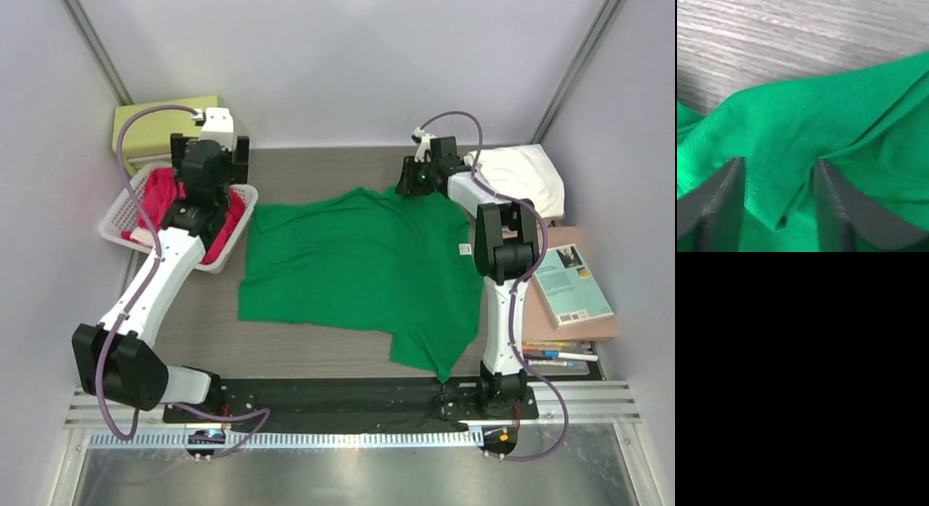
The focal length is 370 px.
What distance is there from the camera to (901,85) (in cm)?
15.1

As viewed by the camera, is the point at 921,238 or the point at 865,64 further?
the point at 865,64

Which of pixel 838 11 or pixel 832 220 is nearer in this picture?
pixel 832 220

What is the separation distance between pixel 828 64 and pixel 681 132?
78mm

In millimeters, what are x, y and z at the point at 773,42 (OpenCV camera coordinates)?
(-14, -40, 177)

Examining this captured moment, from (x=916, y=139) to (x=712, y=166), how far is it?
0.09 metres

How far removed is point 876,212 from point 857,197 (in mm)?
11

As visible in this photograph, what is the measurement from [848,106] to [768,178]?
48 mm

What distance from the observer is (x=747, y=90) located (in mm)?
171

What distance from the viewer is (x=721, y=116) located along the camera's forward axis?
16.9 centimetres

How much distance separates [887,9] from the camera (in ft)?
0.53

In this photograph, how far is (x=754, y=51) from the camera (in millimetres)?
180

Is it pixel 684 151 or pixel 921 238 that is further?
pixel 684 151

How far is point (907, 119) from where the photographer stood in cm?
15.5

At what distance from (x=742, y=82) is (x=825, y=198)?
3.48 inches

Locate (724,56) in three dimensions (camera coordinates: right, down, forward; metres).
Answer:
(-0.040, -0.035, 0.185)

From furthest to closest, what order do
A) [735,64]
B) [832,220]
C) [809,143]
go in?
[735,64], [809,143], [832,220]

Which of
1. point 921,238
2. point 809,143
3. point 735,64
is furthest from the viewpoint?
point 735,64

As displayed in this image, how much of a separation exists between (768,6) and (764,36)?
0.01 meters

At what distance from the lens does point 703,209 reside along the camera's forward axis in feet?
0.30

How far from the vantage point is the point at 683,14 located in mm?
189

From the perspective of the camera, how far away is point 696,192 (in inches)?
4.07

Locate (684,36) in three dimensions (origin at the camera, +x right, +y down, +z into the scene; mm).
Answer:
(-63, -47, 190)
